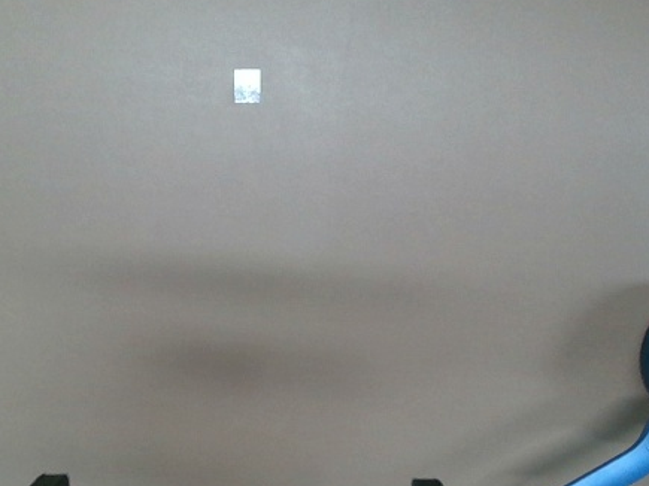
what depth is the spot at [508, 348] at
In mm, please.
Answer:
~614 millimetres.
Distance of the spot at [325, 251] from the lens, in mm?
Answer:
~581 millimetres.
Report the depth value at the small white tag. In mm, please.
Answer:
~548 millimetres.
